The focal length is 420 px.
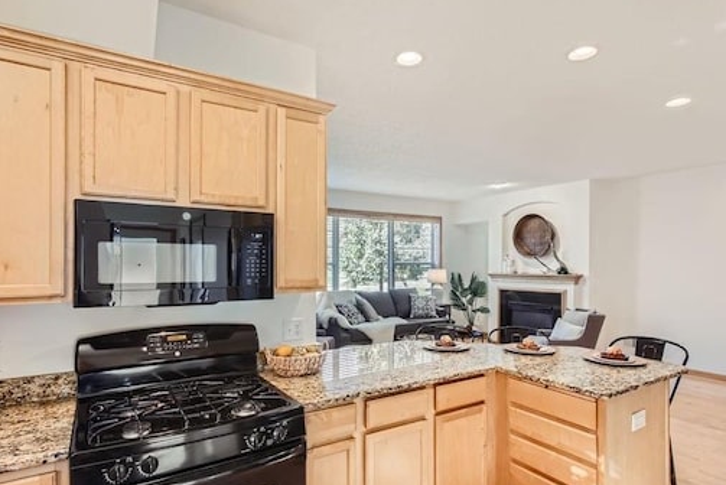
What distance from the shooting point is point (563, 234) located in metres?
6.54

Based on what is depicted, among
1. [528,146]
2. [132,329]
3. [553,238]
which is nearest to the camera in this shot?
[132,329]

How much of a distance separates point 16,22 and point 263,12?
1016 mm

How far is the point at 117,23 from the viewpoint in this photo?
1866 millimetres

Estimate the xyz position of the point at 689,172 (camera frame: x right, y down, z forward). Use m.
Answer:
(4.33, -0.91, 5.59)

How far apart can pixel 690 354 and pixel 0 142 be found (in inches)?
277

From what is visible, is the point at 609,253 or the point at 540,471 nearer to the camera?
the point at 540,471

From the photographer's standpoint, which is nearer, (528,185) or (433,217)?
(528,185)

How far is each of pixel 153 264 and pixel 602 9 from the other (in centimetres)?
237

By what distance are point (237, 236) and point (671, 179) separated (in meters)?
6.21

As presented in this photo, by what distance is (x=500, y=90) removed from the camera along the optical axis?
3105 mm

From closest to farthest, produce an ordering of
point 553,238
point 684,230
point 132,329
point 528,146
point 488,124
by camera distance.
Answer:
point 132,329
point 488,124
point 528,146
point 684,230
point 553,238

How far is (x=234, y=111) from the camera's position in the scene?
196cm

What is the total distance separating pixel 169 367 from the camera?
1901 millimetres

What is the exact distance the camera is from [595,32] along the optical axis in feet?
7.56

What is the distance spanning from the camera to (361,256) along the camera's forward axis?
26.0ft

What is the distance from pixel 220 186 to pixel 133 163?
1.13ft

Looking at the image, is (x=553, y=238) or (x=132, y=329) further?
(x=553, y=238)

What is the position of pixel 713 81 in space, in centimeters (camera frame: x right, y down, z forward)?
(237, -108, 288)

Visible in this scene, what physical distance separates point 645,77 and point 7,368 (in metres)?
3.83

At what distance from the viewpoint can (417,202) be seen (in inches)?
336

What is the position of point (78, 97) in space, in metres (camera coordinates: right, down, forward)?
(-1.07, -0.54, 1.63)

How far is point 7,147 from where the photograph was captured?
150 cm
